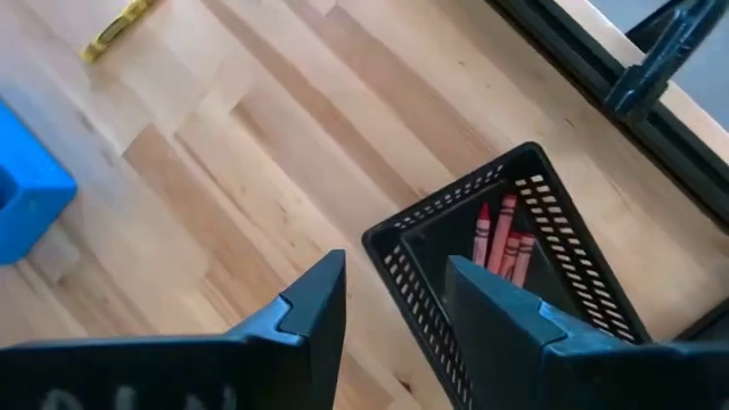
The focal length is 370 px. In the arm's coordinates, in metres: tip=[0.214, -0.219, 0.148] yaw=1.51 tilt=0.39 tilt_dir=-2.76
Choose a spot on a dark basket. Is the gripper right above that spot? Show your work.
Dark basket: pixel (411, 243)
Spot straight below the gripper: (422, 228)
Error right in the picture ≈ -0.007 m
Error up in the picture ≈ -0.010 m
Picture right, in the arm's axes = (cos(yaw), sin(yaw)) = (cos(1.51), sin(1.51)) = (0.061, 0.998)
Picture up, in the arm's axes = (-sin(yaw), cos(yaw)) = (-0.998, 0.061)
Move = error right * picture right + error up * picture up = -0.007 * (0.061, 0.998) + (-0.010) * (-0.998, 0.061) = (0.010, -0.008) m
Goal = tip + move = (0.214, -0.219) + (0.010, -0.008) = (0.224, -0.227) m
Length of the move = sqrt(0.010^2 + (-0.008)^2) = 0.013 m
Lined up (within 0.02 m)? 0.013 < 0.02, so yes
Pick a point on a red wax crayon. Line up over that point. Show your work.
Red wax crayon: pixel (527, 238)
Spot straight below the gripper: (422, 228)
Error right in the picture ≈ 0.070 m
Error up in the picture ≈ -0.005 m
Picture right, in the arm's axes = (cos(yaw), sin(yaw)) = (cos(1.51), sin(1.51)) = (0.061, 0.998)
Picture up, in the arm's axes = (-sin(yaw), cos(yaw)) = (-0.998, 0.061)
Move = error right * picture right + error up * picture up = 0.070 * (0.061, 0.998) + (-0.005) * (-0.998, 0.061) = (0.009, 0.070) m
Goal = tip + move = (0.214, -0.219) + (0.009, 0.070) = (0.223, -0.149) m
Length of the move = sqrt(0.009^2 + 0.070^2) = 0.071 m
Lined up before the move (within 0.02 m)? 0.071 >= 0.02, so no
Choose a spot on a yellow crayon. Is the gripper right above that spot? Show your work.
Yellow crayon: pixel (92, 51)
Spot straight below the gripper: (422, 228)
Error right in the picture ≈ -0.263 m
Error up in the picture ≈ 0.138 m
Picture right, in the arm's axes = (cos(yaw), sin(yaw)) = (cos(1.51), sin(1.51)) = (0.061, 0.998)
Picture up, in the arm's axes = (-sin(yaw), cos(yaw)) = (-0.998, 0.061)
Move = error right * picture right + error up * picture up = -0.263 * (0.061, 0.998) + 0.138 * (-0.998, 0.061) = (-0.154, -0.254) m
Goal = tip + move = (0.214, -0.219) + (-0.154, -0.254) = (0.060, -0.473) m
Length of the move = sqrt((-0.154)^2 + (-0.254)^2) = 0.297 m
Lined up (within 0.02 m)? 0.297 >= 0.02, so no
